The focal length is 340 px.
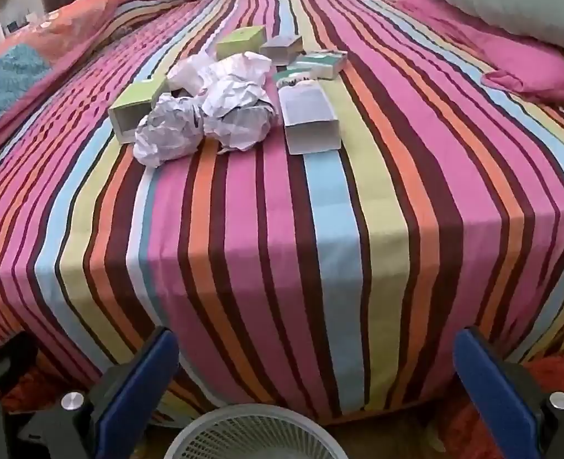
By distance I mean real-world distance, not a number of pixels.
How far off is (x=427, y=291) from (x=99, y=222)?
297mm

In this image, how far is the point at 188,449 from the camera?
0.38 metres

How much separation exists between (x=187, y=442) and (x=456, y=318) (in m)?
0.36

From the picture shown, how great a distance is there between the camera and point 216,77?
37.6cm

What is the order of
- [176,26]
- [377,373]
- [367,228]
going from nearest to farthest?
[367,228] < [377,373] < [176,26]

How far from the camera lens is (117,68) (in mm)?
616

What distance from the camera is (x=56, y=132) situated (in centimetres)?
44.9

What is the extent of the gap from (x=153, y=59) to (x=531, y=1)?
69.1 cm

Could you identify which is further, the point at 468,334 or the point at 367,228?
the point at 367,228

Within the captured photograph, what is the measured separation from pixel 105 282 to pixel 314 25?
0.65 meters

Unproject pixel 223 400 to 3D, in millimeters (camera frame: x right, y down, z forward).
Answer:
(-75, 206, 370)

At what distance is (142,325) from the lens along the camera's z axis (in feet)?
0.93

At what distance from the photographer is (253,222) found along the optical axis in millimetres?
259

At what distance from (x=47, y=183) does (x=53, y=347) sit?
0.20 metres

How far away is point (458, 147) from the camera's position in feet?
0.93

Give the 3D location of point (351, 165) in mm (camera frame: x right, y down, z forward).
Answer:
(58, -55, 279)

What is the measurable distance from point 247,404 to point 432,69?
0.52 meters

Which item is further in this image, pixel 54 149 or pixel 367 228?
pixel 54 149

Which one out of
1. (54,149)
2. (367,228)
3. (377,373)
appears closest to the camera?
(367,228)

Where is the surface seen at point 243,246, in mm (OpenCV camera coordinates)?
(-28, 13, 248)

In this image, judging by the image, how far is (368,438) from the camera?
527 millimetres

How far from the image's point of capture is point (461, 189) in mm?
251

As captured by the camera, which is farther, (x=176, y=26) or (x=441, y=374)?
(x=176, y=26)
